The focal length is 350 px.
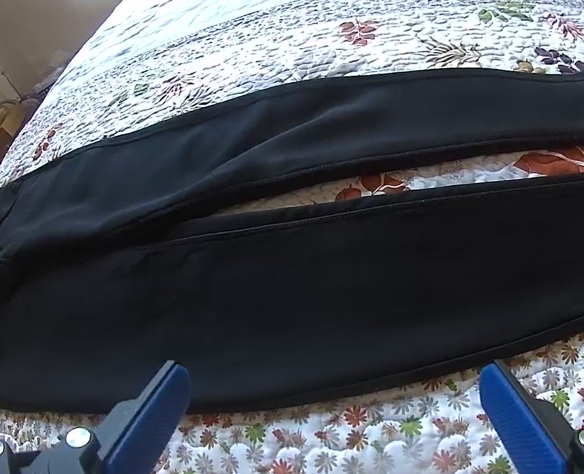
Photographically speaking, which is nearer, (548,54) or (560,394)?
(560,394)

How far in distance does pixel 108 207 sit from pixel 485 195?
36.3 centimetres

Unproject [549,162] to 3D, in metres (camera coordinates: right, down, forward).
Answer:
(0.206, -0.067, 0.229)

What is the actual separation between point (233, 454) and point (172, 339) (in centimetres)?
9.7

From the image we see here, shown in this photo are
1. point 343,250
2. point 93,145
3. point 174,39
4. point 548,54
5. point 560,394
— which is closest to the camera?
point 560,394

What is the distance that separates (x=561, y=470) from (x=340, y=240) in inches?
8.17

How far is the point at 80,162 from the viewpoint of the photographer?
1.401 ft

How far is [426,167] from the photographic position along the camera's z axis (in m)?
0.264

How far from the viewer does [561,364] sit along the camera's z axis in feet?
0.542

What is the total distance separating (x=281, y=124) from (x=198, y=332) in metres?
0.202

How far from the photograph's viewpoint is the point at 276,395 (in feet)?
0.688

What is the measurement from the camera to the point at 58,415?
24.5cm

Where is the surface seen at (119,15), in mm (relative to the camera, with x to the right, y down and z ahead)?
(-657, -819, 994)

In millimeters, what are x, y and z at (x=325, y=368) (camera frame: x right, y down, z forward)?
(20, 82, 209)

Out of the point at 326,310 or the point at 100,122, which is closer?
the point at 326,310

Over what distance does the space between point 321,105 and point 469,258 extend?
202 millimetres

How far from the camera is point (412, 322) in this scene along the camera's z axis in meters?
0.208

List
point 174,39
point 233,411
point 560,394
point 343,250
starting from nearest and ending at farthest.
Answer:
point 560,394 < point 233,411 < point 343,250 < point 174,39

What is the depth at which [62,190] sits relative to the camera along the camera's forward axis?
0.407 meters

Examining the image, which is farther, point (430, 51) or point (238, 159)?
point (430, 51)

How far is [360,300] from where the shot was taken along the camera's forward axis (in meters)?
0.225

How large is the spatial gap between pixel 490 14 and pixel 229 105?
15.56 inches

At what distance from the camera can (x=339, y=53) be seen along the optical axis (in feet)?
1.299
